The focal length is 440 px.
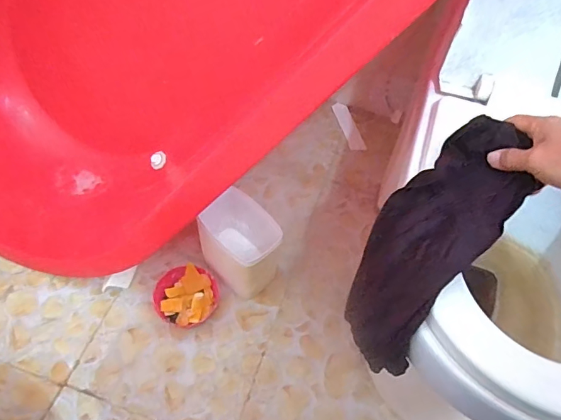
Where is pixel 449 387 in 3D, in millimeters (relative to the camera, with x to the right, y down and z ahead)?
(171, 179, 446)

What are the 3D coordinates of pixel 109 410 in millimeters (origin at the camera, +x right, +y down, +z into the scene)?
(-282, 332, 730)

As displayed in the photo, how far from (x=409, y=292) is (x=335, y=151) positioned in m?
0.650

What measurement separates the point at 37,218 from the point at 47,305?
0.646ft

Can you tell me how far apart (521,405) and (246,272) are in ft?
1.642

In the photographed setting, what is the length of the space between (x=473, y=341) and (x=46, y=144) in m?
0.926

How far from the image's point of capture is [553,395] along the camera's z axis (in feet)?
1.323

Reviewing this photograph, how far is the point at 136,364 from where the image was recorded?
780mm

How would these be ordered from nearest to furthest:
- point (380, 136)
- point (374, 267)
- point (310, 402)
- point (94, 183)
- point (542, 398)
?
point (542, 398) < point (374, 267) < point (310, 402) < point (94, 183) < point (380, 136)

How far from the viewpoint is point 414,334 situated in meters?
0.452

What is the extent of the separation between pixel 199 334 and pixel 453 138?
558 mm

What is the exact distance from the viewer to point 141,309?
834 millimetres

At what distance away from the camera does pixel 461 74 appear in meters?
0.608

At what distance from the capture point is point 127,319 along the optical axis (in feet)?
2.696

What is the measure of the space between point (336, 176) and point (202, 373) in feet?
1.696

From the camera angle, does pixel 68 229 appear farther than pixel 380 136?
No

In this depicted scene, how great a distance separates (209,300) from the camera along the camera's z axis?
2.737 feet

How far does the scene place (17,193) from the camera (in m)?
0.931

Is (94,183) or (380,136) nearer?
(94,183)

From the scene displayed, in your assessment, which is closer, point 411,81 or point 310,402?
point 310,402

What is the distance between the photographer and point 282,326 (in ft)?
2.742

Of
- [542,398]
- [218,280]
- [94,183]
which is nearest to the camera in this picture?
[542,398]

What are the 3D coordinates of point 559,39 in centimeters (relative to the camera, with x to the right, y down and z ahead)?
(35.2, -21.5, 55.7)
